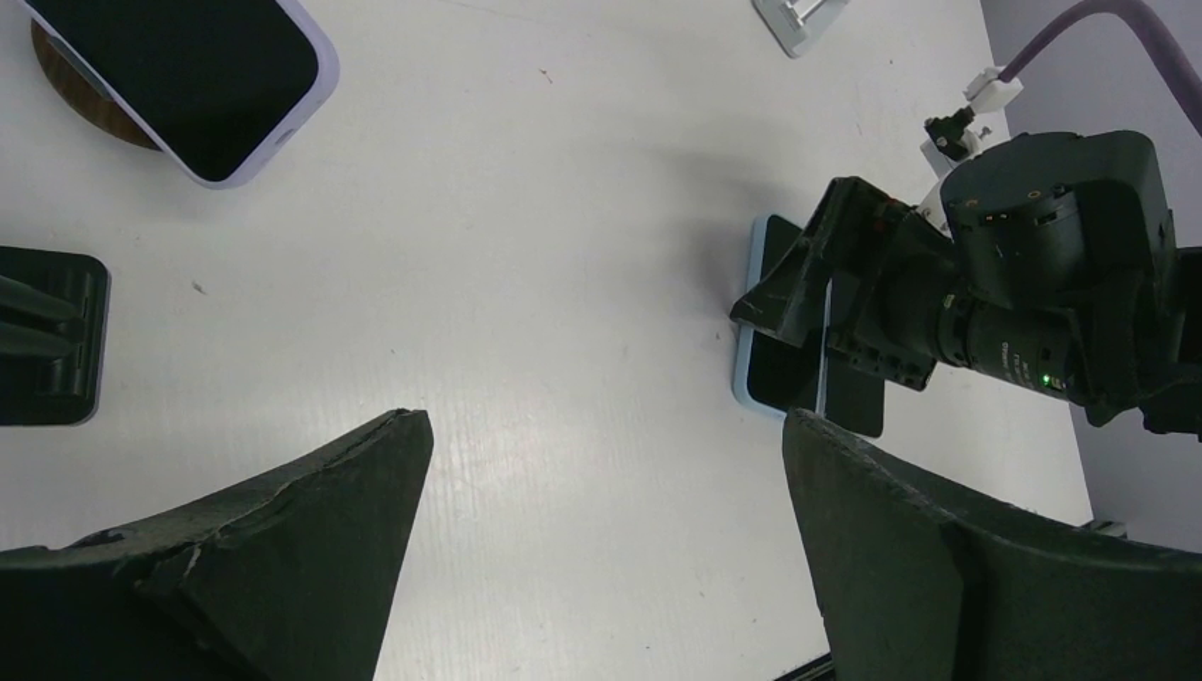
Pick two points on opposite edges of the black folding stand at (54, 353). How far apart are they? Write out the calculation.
Physical size ≈ 6.8 cm
Edges: (54, 253), (54, 424)
Size in the image = 424 - 253 = 171 px
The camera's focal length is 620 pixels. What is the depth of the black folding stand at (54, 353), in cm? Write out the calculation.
Depth = focal length × physical size / size in the image = 620 × 6.8 / 171 = 24.7 cm
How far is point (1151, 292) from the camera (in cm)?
23.8
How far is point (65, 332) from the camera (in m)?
0.231
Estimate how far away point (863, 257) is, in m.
0.358
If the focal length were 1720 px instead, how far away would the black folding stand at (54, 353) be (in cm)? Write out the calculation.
Depth = focal length × physical size / size in the image = 1720 × 6.8 / 171 = 68.4 cm
